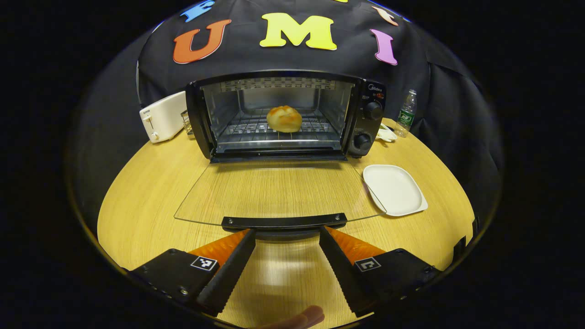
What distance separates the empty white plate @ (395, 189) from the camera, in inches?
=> 8.8 in from the camera.
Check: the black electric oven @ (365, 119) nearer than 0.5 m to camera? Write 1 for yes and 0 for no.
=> 1
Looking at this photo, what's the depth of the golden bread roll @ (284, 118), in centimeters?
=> 24.6 cm, roughly.
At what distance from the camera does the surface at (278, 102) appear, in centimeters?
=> Around 37.2 cm.
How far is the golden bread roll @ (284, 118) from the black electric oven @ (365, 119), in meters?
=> ~0.141 m
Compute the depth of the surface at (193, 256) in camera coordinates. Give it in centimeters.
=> Close to 6.4 cm.
